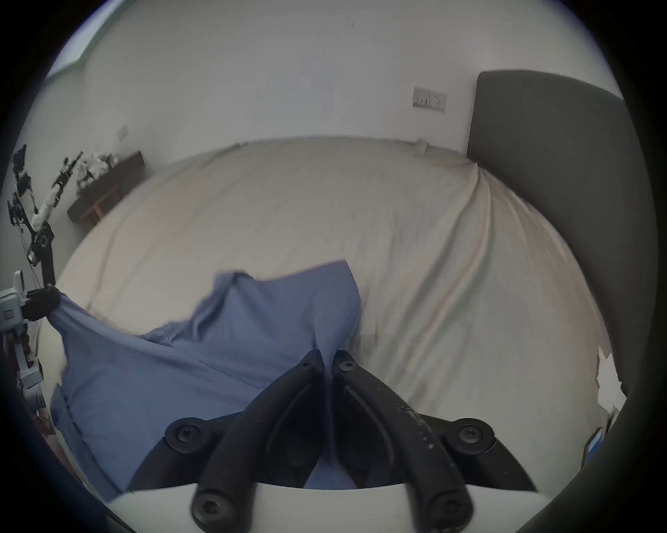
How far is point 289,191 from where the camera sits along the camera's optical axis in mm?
429

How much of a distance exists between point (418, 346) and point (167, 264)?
0.42 m

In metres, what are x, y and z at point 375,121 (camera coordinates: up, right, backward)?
(0.721, 0.209, -0.794)

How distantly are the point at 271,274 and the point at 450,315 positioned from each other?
236 mm

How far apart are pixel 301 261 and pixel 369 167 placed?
0.41 metres

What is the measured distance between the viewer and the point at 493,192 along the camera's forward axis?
45.0 cm

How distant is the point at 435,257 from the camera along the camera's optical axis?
0.27 meters

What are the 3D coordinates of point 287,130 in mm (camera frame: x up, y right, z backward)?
(719, -245, -861)

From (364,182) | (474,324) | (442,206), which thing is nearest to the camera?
(474,324)

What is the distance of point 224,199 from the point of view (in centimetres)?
42.9

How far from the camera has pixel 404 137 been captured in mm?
833

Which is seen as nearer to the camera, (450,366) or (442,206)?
(450,366)

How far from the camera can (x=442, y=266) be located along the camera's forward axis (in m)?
0.26

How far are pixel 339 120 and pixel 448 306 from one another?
0.99 metres

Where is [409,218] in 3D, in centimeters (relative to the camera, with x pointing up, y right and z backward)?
(8.9, 14.1, -34.0)

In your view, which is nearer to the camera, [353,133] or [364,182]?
[364,182]

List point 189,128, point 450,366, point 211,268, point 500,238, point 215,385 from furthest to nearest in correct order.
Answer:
1. point 189,128
2. point 500,238
3. point 211,268
4. point 450,366
5. point 215,385

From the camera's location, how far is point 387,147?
2.307 feet

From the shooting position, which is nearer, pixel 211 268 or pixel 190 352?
pixel 190 352

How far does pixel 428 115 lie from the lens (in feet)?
2.35

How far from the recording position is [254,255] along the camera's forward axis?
0.938 feet

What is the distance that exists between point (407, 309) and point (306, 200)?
0.29 m

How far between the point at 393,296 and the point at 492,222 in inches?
12.81
